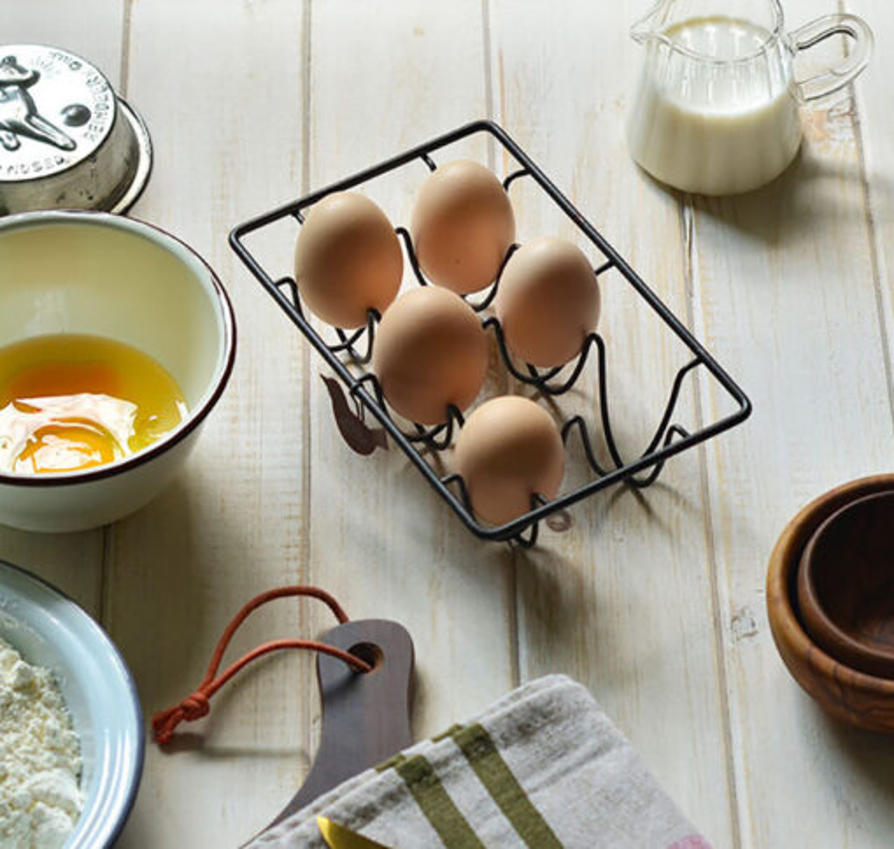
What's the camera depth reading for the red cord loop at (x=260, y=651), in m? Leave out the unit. 0.939
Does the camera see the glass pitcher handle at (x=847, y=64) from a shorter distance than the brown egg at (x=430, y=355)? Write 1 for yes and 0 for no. 0
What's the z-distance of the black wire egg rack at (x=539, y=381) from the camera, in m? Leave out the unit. 1.017
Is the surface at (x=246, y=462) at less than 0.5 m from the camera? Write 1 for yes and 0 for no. 0
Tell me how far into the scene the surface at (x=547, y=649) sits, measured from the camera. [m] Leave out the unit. 0.955
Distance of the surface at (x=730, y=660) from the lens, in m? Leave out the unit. 0.954
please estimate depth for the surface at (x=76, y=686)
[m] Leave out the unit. 0.896
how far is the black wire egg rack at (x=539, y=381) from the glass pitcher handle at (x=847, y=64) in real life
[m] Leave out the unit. 0.216
